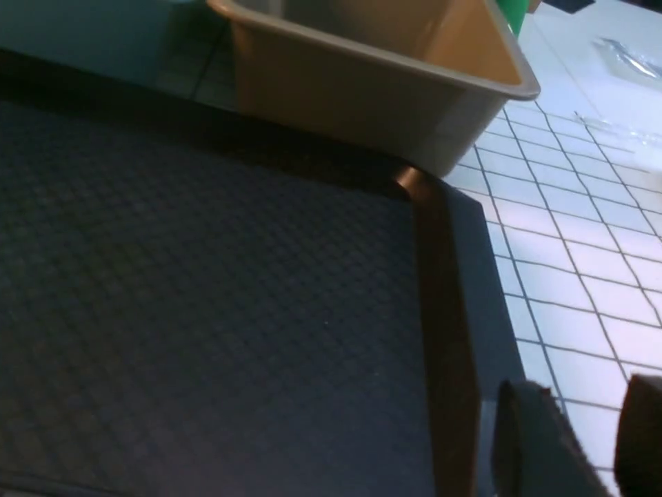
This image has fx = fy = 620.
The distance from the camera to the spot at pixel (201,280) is 0.31 metres.
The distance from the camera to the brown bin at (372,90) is 0.38 metres.
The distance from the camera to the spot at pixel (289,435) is 0.25 metres.
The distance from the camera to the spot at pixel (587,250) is 0.41 metres.
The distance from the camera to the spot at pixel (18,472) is 0.21 metres.
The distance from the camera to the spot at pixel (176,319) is 0.28 metres.
